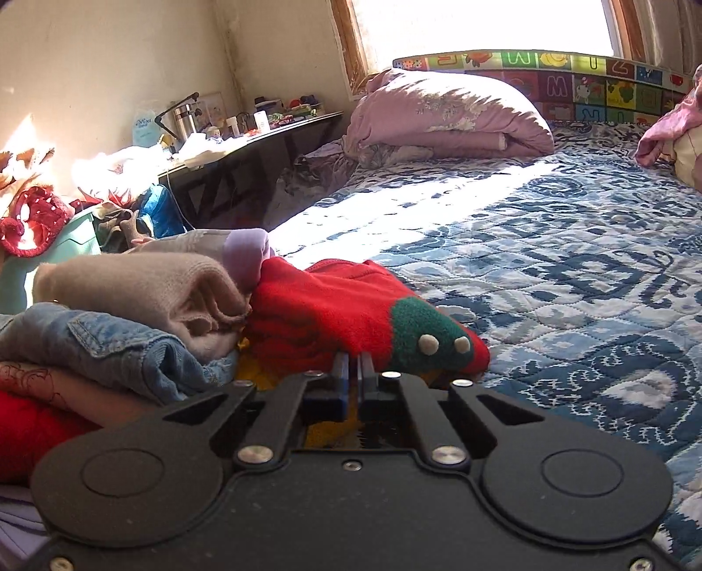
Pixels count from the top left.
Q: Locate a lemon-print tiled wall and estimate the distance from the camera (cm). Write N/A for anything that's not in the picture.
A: N/A
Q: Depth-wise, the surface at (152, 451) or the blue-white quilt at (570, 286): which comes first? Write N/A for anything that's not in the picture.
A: The surface at (152, 451)
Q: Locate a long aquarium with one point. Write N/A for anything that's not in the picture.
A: N/A
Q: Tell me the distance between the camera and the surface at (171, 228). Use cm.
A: 94.8 centimetres
